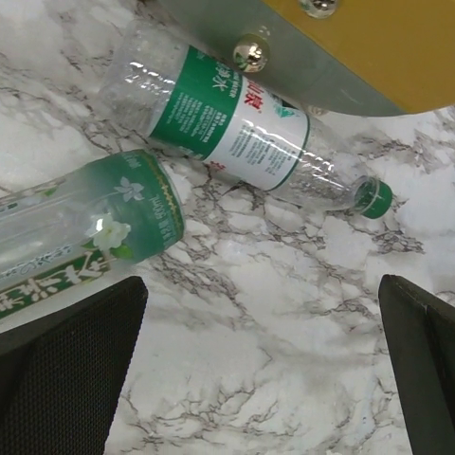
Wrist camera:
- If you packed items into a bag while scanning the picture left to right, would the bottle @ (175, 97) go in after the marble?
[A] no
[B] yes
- A
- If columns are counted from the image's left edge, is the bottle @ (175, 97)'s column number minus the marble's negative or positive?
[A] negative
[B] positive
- A
